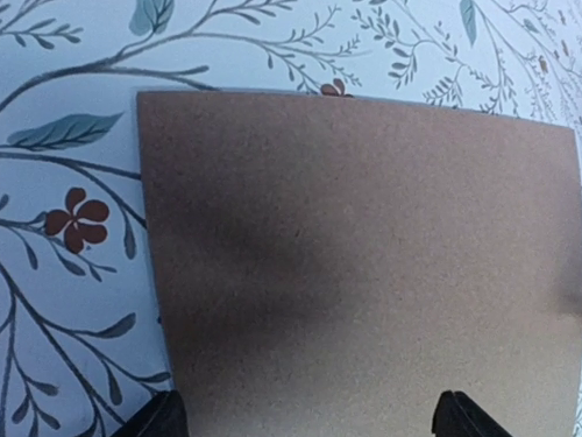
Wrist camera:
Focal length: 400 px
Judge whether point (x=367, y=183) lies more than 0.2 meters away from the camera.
no
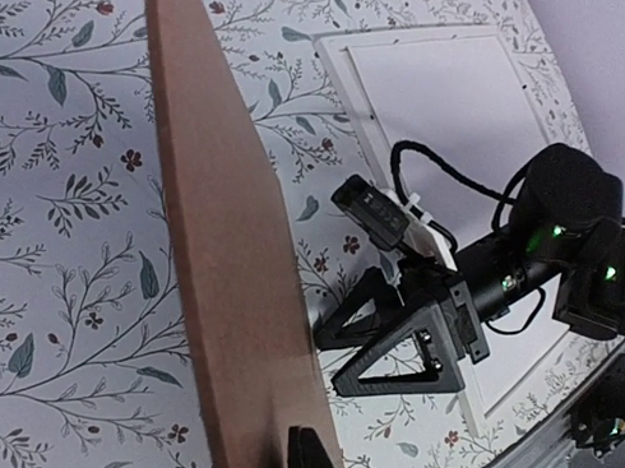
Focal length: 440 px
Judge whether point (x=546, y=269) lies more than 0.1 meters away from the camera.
yes
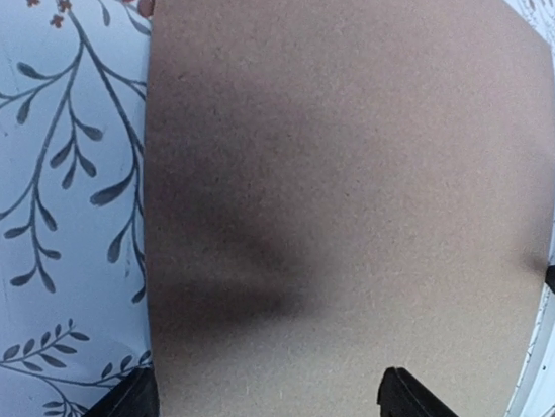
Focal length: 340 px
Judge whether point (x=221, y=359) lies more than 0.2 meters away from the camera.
no
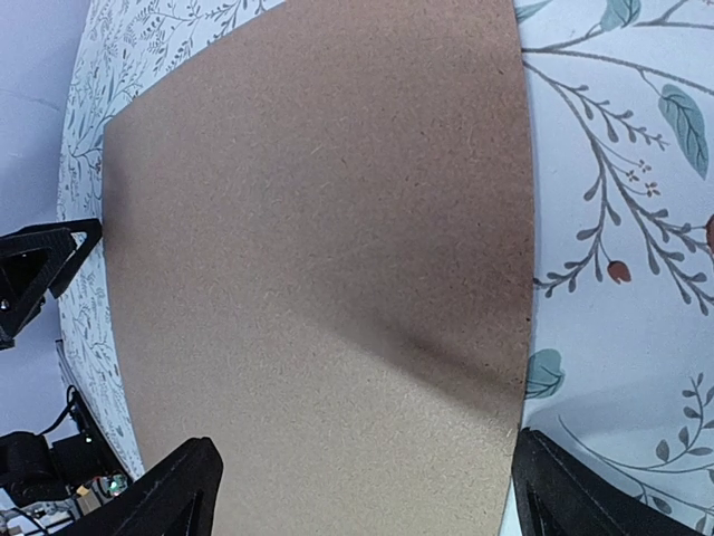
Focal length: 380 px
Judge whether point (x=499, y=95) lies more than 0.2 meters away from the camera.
no
